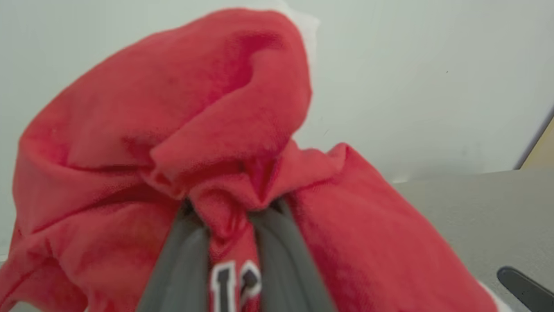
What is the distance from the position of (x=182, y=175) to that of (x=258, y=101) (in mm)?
25

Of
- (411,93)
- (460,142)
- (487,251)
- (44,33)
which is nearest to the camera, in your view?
(44,33)

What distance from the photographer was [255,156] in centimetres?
8.0

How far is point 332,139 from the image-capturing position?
916 millimetres

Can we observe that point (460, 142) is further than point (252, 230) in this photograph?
Yes

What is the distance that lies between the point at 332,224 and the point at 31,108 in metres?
0.581

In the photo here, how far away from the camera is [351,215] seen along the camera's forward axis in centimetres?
9.0

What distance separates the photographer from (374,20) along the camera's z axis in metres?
0.791

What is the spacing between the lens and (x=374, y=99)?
930mm

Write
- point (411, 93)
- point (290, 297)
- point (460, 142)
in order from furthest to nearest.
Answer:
point (460, 142) → point (411, 93) → point (290, 297)

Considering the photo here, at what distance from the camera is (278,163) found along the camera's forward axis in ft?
0.280

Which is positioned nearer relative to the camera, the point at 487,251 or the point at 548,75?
the point at 487,251

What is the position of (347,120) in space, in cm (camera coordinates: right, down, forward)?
(18.3, -9.3, 92.1)

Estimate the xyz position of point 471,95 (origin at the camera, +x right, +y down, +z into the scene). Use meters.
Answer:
(0.629, -0.200, 1.180)

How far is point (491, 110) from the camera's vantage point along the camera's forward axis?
131.1 centimetres

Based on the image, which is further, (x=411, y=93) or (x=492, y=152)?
(x=492, y=152)

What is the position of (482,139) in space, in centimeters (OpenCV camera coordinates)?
(77.0, -6.7, 138.7)

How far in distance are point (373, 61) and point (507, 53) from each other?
23.88 inches

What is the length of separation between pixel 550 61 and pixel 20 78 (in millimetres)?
1699

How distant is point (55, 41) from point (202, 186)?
1.754 ft

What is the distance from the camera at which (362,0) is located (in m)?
0.745

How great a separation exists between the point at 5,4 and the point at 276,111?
1.769 ft

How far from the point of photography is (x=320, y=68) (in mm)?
778
